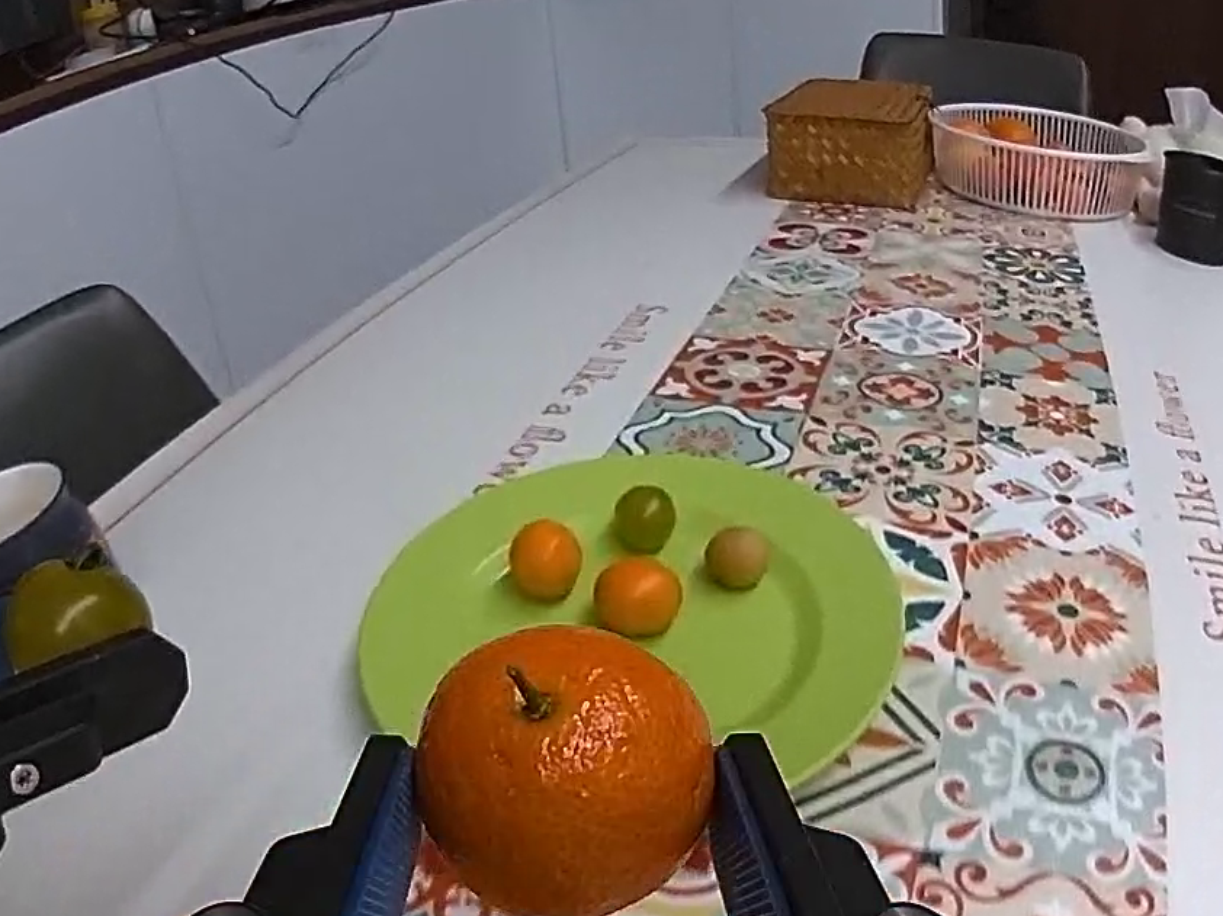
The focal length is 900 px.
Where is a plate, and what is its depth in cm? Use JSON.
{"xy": [814, 667], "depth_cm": 32.6}
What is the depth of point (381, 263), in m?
1.468
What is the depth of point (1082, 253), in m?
0.685
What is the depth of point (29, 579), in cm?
14.4
